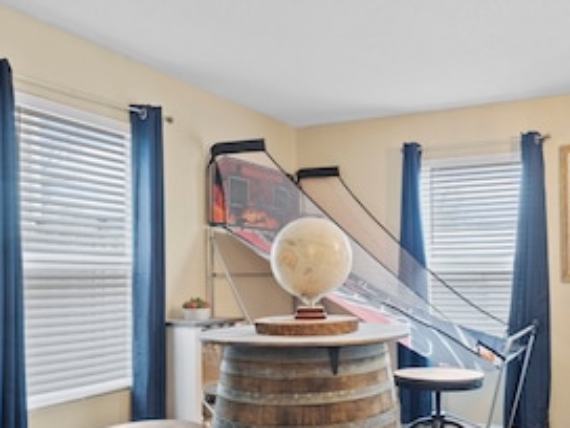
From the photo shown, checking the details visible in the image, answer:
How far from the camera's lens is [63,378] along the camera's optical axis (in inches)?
130

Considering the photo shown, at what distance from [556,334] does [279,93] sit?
2493 millimetres

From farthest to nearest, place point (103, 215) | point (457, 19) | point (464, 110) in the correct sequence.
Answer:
point (464, 110) > point (103, 215) > point (457, 19)

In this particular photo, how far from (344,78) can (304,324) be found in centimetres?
229

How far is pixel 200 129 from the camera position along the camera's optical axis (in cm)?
428

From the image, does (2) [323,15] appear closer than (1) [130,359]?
Yes

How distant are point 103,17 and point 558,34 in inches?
88.0

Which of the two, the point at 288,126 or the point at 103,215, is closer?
the point at 103,215

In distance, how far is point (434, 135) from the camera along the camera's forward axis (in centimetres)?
456

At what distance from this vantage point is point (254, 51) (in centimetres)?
357

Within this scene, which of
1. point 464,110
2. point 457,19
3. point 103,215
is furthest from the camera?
point 464,110

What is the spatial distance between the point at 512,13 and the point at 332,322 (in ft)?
5.92

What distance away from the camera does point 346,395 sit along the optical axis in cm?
191

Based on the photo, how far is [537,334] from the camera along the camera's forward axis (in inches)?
153

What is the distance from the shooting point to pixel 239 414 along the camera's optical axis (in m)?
1.97

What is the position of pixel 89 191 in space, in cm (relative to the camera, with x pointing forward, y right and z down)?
(354, -100, -10)

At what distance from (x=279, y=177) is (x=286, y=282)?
218 cm

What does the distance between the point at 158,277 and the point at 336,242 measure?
1.78 meters

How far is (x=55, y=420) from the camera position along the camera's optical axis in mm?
3207

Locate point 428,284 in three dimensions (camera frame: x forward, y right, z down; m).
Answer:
(3.99, 0.96, 0.47)

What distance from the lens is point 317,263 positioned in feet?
6.83

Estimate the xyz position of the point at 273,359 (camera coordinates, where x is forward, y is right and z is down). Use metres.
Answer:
(1.95, -0.03, 0.46)

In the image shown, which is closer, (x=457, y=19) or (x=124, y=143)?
(x=457, y=19)
